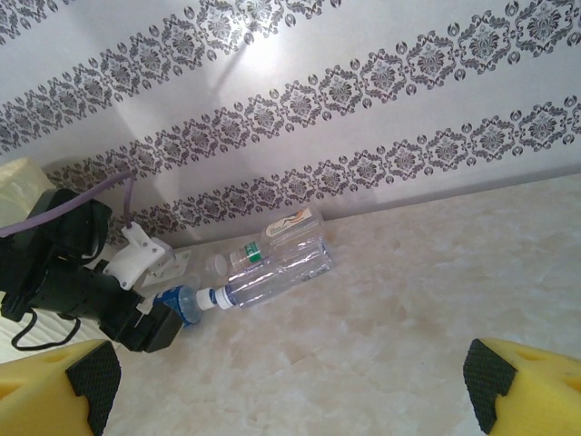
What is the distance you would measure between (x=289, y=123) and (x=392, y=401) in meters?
0.39

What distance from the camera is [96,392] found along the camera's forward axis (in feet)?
0.28

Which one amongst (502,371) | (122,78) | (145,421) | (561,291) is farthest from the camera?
(122,78)

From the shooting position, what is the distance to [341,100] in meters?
0.50

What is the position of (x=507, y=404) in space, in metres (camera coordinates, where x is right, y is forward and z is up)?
(0.047, 0.077, -0.040)

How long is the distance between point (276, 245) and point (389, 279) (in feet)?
0.57

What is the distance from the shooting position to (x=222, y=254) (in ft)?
2.21

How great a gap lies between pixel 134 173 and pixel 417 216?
0.50 m

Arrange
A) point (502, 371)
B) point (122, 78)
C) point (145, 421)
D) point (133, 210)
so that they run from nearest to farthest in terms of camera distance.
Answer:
point (502, 371) < point (145, 421) < point (122, 78) < point (133, 210)

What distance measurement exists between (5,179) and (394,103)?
0.52 meters

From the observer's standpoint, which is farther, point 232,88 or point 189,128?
point 189,128

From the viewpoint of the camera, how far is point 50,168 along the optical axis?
2.251 feet

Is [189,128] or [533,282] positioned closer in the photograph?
[533,282]

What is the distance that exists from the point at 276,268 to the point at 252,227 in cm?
19.1

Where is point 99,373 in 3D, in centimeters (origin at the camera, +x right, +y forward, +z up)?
(-4.6, 8.6, -3.7)

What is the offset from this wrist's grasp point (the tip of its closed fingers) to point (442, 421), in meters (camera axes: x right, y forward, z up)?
(0.142, 0.238, -0.151)

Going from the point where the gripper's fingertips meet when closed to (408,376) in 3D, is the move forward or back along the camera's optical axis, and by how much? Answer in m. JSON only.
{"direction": "forward", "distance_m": 0.280}

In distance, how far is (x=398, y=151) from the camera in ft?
1.74

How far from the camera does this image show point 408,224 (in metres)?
0.54

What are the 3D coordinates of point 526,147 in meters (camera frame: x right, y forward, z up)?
(0.327, 0.491, 0.103)

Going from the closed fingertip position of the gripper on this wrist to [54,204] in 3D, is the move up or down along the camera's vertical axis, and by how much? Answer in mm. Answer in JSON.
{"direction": "up", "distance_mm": 53}

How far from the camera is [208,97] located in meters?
0.53

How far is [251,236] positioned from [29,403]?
0.61 metres

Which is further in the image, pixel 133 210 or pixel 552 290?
pixel 133 210

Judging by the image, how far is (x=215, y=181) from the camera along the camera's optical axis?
2.084 ft

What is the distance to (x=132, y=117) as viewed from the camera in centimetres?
57.7

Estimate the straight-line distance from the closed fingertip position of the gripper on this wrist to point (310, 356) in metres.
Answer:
0.37
